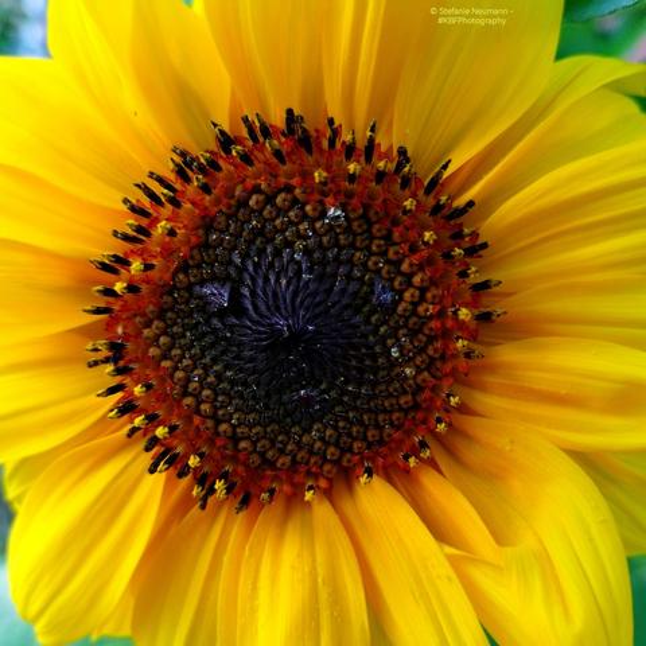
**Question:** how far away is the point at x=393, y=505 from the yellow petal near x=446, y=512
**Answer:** 8 mm.

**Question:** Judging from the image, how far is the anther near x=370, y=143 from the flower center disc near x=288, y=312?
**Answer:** 27 mm.

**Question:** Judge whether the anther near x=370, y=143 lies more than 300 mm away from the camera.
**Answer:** No.

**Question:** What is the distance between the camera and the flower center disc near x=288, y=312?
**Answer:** 199 mm.

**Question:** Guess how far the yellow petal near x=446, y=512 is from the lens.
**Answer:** 204 mm.

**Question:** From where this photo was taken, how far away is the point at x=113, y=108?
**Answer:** 199 mm.

